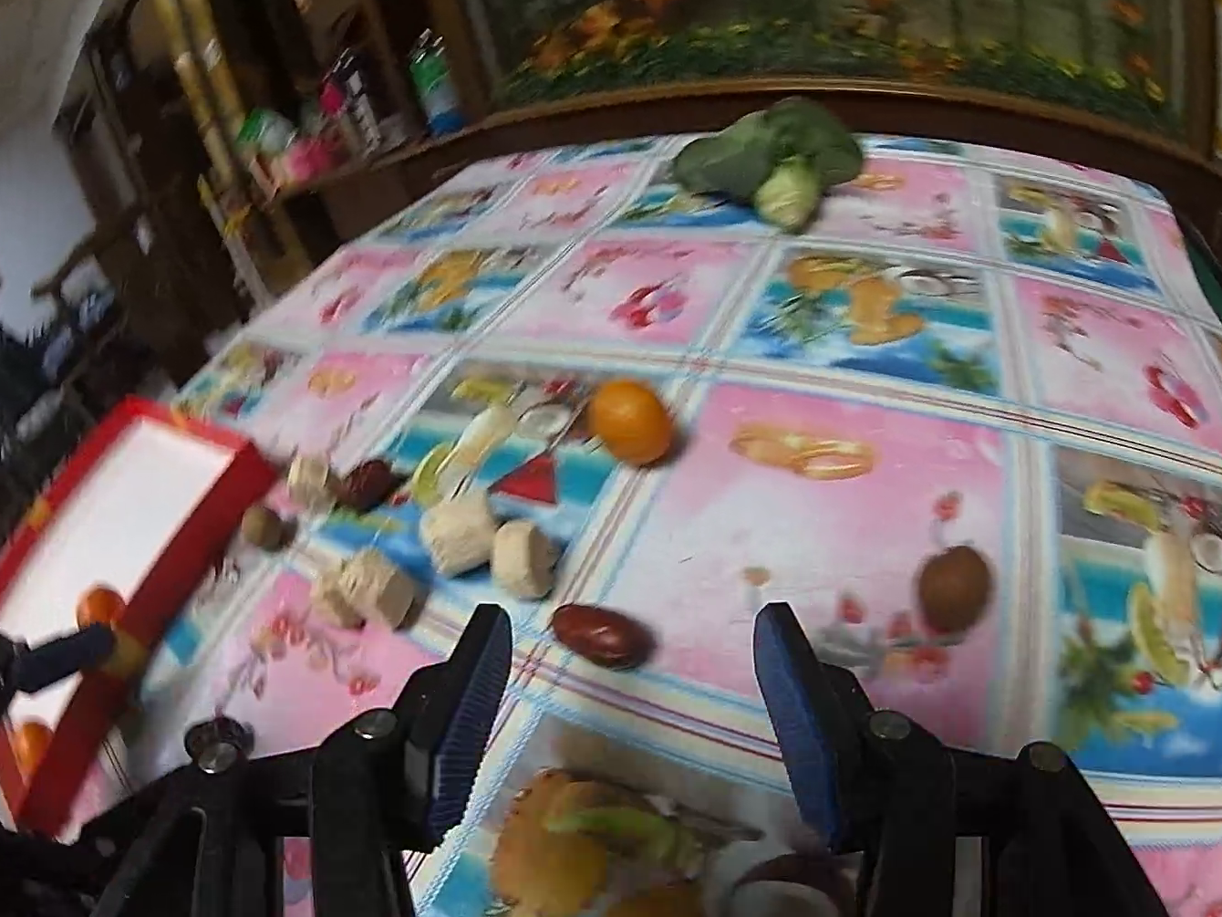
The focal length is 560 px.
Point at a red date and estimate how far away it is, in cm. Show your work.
Position in the image: (602, 635)
Edge pixels: (552, 616), (652, 656)
Span in the image = sqrt((652 - 552)^2 + (656 - 616)^2) = 108 px
Actual span ≈ 3.2 cm
Distance from the camera = focal length * actual span / span in the image = 560 * 3.2 / 108 = 16.6 cm
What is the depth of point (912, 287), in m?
0.265
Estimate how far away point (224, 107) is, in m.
1.345
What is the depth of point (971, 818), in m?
0.061
